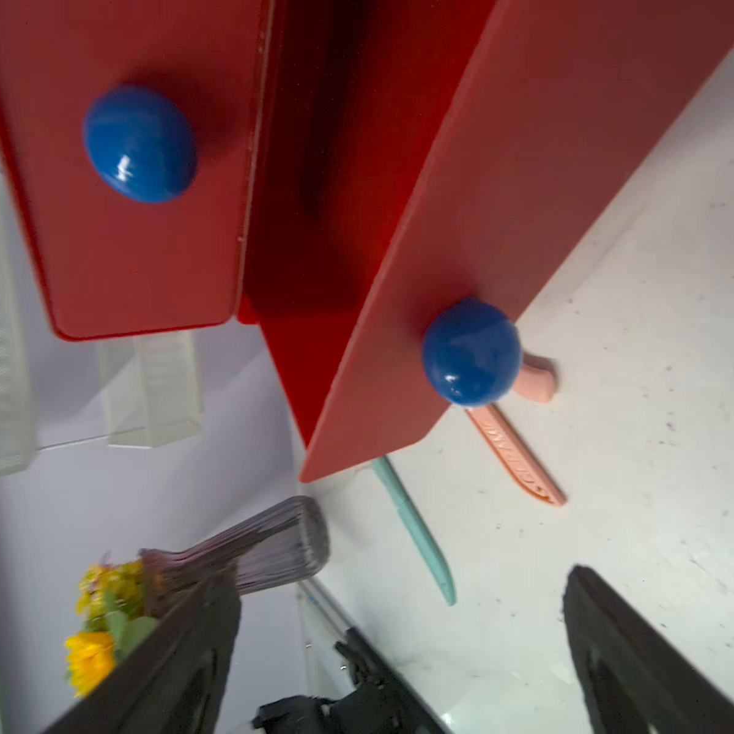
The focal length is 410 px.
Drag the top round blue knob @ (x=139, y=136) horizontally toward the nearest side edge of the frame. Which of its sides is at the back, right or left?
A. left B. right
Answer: B
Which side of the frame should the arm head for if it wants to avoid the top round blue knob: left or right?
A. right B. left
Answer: A
